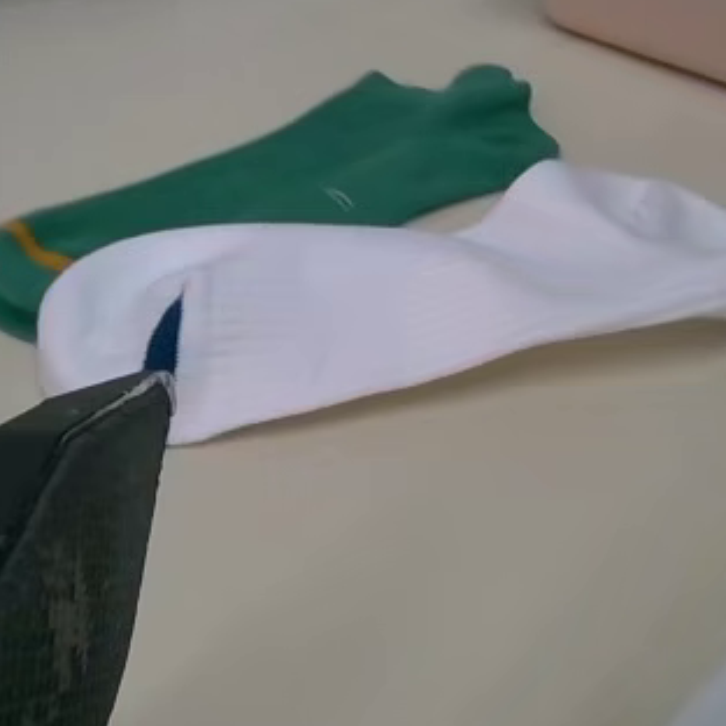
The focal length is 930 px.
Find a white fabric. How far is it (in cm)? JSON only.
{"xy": [305, 317], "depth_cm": 24.6}
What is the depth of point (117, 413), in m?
0.085
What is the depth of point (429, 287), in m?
0.249
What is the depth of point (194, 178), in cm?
32.8
